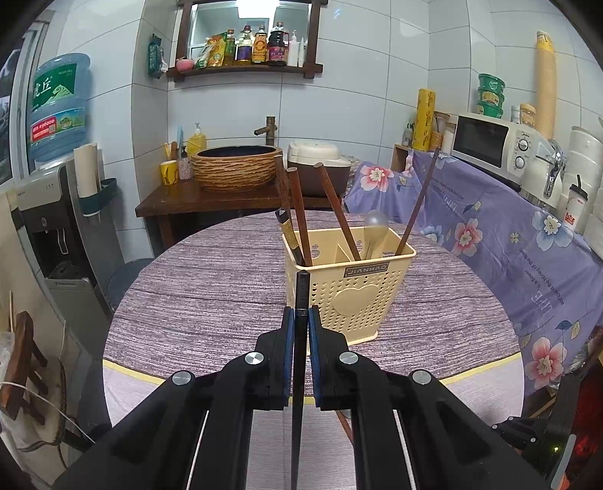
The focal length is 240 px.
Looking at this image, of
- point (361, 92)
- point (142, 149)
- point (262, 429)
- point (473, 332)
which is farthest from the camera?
point (361, 92)

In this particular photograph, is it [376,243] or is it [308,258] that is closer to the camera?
[308,258]

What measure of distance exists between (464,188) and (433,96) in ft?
1.865

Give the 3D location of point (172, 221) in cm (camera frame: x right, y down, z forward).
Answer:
(-50.8, -9.6, 83.1)

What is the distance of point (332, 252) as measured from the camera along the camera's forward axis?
29.6cm

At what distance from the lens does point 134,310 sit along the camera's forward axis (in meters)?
0.323

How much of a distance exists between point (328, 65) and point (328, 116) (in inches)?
12.05

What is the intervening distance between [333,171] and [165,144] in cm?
86.6

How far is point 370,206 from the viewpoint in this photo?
0.859 m

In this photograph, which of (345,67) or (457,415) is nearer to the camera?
(457,415)

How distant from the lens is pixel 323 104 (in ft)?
3.573

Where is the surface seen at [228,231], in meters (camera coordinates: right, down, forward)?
(-0.185, -0.034, 0.577)

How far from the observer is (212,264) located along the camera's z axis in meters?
0.459

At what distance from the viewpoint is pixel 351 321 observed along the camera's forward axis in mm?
284

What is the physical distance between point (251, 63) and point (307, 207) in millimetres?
765

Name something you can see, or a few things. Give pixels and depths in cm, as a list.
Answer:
- chopstick [301, 299]: 11.7 cm

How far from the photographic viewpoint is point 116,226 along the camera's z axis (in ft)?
2.570

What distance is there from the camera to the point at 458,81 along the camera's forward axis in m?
0.830
